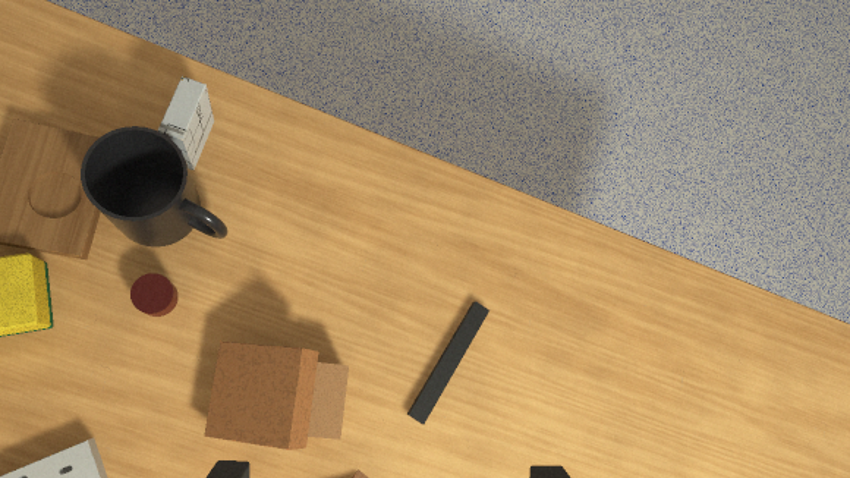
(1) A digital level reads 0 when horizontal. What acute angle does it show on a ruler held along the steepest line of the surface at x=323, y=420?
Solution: 0 degrees
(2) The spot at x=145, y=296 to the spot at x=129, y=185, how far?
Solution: 0.108 meters
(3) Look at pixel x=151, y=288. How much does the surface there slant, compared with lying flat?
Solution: 0 degrees
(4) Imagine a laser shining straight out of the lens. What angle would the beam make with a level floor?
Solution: 69 degrees
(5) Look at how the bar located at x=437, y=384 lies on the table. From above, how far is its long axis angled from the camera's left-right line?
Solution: 58 degrees
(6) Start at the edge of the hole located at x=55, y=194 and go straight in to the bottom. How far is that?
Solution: 0.005 meters
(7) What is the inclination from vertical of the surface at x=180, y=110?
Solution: 90 degrees
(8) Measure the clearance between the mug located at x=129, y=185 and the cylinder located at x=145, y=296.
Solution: 0.028 meters
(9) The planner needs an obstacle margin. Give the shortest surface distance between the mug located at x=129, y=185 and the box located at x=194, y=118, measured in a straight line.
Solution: 0.005 meters
